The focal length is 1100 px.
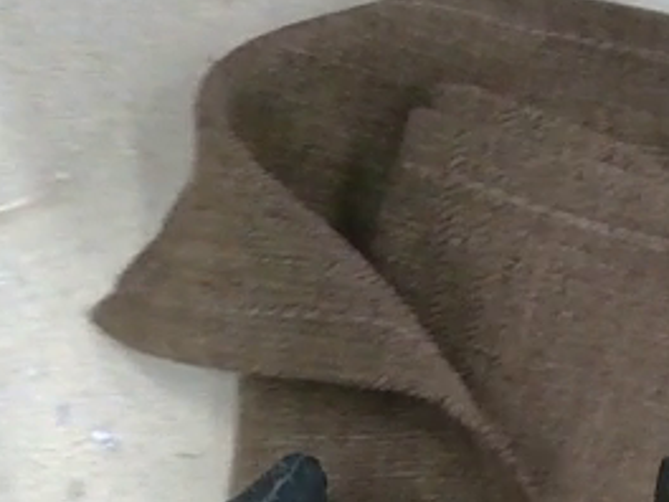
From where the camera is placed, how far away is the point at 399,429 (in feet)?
0.55

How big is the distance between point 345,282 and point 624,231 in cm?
4.3

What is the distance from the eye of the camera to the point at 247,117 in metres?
0.18

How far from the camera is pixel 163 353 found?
0.566 ft

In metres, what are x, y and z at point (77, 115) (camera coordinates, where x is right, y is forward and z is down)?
(-0.042, 0.196, -0.022)

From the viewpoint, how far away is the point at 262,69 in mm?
176

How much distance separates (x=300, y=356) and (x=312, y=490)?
0.03m

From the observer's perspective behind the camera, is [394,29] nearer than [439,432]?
No

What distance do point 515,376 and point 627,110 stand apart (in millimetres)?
58

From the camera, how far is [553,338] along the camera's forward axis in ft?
0.54

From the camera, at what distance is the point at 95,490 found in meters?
0.19

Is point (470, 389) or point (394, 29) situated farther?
point (394, 29)

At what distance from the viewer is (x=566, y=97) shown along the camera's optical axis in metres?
0.19

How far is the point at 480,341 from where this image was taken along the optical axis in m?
0.16

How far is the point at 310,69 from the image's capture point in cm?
18.2

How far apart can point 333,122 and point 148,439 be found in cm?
6.1

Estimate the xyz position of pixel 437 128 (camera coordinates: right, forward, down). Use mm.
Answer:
(16, 167, -18)

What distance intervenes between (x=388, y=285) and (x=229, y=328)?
0.081 ft

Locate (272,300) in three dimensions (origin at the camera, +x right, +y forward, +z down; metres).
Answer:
(-0.008, 0.160, 0.007)
